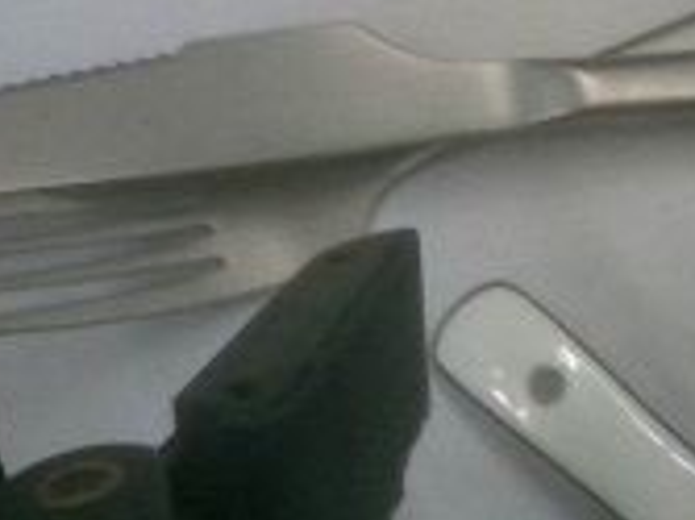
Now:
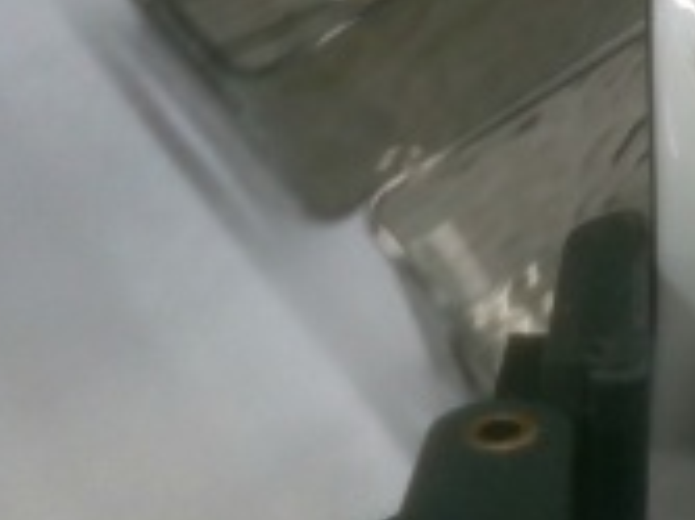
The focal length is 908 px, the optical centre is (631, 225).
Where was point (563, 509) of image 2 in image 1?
on the gripper
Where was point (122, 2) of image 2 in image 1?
out of view
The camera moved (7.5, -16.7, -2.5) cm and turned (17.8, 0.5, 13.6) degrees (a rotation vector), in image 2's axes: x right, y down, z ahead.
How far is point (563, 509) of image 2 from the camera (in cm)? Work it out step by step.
In image 1: it moves with the camera, so can't triangulate
Depth by eye ≈ 6.0 cm
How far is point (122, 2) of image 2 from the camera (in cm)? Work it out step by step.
In image 1: out of view, so can't triangulate
Depth by eye ≈ 37.9 cm
